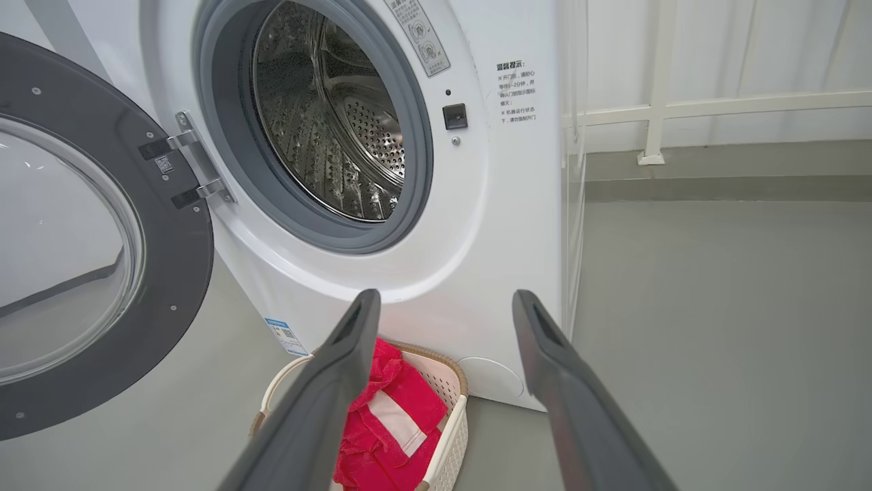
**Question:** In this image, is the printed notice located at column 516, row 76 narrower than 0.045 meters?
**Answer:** yes

